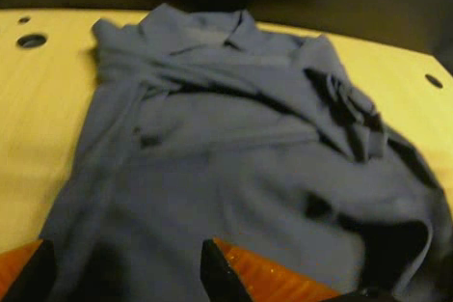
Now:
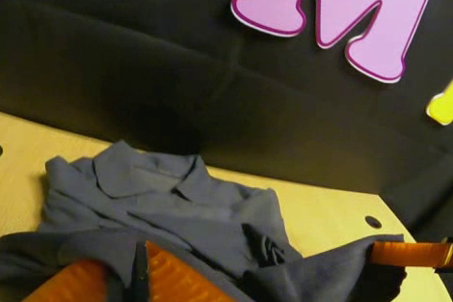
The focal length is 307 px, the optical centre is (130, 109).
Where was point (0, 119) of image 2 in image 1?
[39, 14]
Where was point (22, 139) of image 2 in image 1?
[64, 24]
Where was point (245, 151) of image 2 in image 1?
[290, 3]
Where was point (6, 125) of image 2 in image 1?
[46, 17]
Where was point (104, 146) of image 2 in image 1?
[147, 13]
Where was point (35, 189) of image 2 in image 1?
[86, 62]
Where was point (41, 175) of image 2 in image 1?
[90, 48]
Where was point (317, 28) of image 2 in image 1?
out of view
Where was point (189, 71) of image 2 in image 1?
out of view
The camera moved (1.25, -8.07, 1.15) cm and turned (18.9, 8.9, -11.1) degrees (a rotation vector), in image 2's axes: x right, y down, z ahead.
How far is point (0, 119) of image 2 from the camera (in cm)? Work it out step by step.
Match in image 1: (39, 14)
Lens distortion: too large to triangulate
Depth ≈ 56.7 cm
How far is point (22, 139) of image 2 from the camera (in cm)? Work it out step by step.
Match in image 1: (64, 24)
Lens distortion: too large to triangulate
Depth ≈ 52.9 cm
